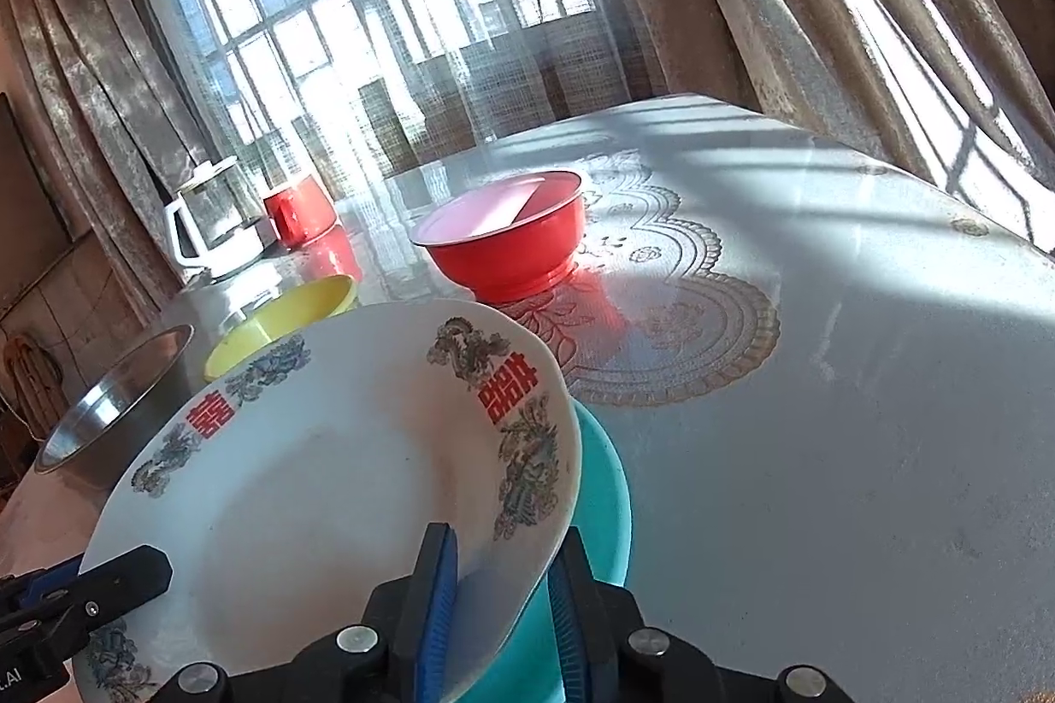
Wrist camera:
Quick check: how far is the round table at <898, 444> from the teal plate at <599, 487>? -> 11.0 cm.
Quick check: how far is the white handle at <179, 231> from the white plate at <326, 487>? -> 68.9 cm.
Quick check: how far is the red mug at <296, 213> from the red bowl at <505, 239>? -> 48.9 cm.
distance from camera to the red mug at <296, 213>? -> 64.1 cm.
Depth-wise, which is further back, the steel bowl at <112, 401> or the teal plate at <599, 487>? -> The steel bowl.
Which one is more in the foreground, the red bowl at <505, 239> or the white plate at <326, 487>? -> The white plate.
